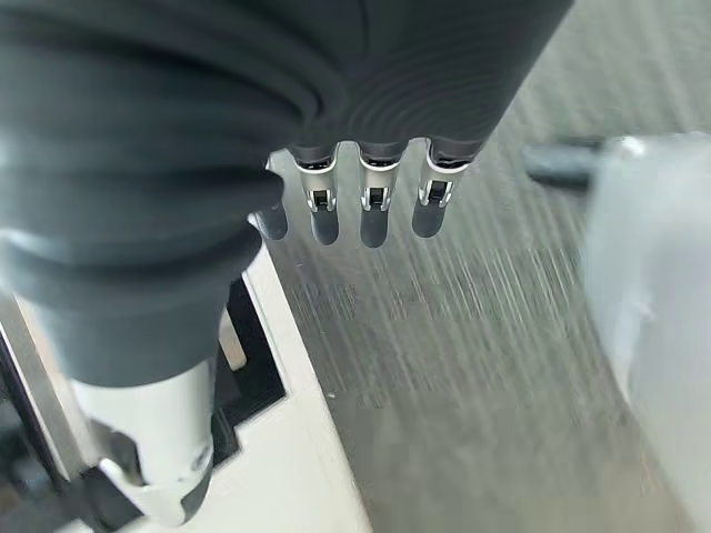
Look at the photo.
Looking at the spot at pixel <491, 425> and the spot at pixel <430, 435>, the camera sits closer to the spot at pixel <491, 425>.
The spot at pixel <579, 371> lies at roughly 609 mm from the camera.
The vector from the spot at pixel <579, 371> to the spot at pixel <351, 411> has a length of 599 mm.
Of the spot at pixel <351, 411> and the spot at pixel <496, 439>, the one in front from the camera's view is the spot at pixel <496, 439>.
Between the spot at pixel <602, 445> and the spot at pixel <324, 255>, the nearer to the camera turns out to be the spot at pixel <602, 445>.
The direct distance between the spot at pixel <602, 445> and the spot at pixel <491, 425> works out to 191 mm.
